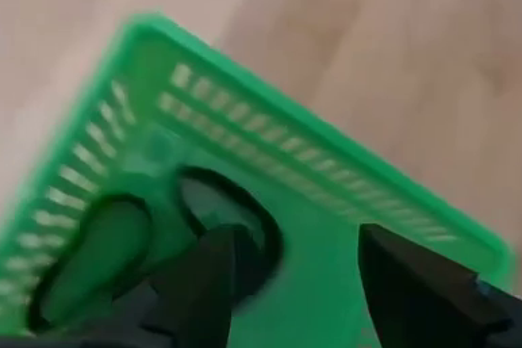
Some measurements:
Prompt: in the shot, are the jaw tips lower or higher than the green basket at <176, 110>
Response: lower

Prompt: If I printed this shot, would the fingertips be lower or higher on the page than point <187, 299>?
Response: higher

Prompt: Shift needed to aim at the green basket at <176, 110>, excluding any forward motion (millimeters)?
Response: left: 39, up: 23

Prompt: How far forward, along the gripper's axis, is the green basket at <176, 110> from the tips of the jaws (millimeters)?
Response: 59

